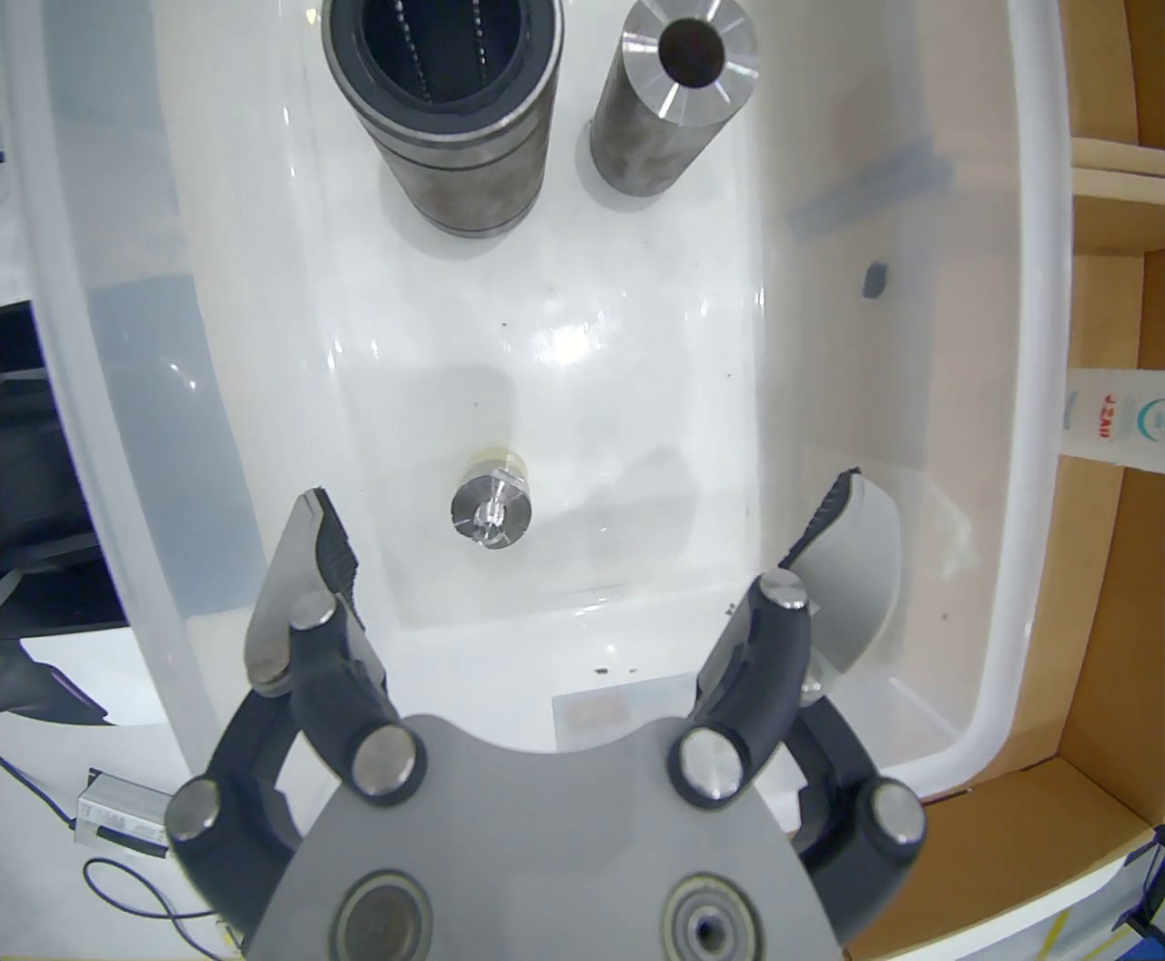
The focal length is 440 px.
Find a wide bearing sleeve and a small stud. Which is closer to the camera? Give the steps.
Wide bearing sleeve: at (445, 107), depth ≈ 9.0 cm
Small stud: at (488, 511), depth ≈ 13.3 cm
Compare the depths: 9.0 < 13.3
Closer to the camera: wide bearing sleeve
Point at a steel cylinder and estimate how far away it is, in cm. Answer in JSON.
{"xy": [671, 98], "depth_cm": 10.9}
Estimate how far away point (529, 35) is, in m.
0.087
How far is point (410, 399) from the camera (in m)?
0.170
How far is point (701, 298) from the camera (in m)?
0.172
